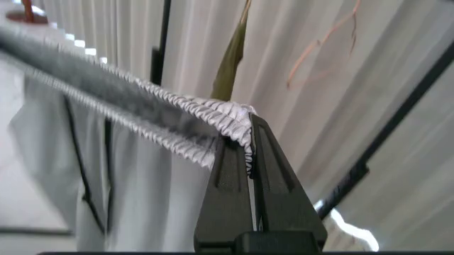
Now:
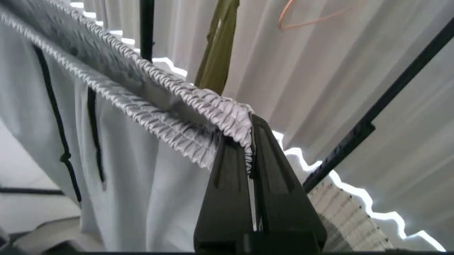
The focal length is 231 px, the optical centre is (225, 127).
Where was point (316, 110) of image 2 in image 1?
[314, 151]
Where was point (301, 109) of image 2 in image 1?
[300, 150]
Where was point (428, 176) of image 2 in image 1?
[431, 219]
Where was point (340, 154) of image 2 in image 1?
[339, 194]
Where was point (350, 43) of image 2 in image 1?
[342, 89]
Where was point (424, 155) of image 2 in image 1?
[424, 196]
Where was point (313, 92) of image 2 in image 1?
[310, 133]
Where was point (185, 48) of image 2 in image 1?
[189, 91]
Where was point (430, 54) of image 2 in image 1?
[410, 105]
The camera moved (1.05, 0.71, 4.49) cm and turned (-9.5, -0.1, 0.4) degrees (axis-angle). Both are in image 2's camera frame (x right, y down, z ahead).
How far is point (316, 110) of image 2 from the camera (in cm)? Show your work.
In image 1: (314, 151)
Lens distortion: small
With the camera's turn undone = (314, 151) rotated by (9.5, 0.1, -0.4) degrees = (314, 112)
Parallax in x = 314 - 316 = -2 px, too small to triangulate
Depth ≈ 127.2 cm
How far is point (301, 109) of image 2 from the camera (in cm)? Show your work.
In image 1: (300, 150)
Lens distortion: small
With the camera's turn undone = (300, 150) rotated by (9.5, 0.1, -0.4) degrees = (300, 111)
Parallax in y = 111 - 109 = 2 px, too small to triangulate
Depth ≈ 131.8 cm
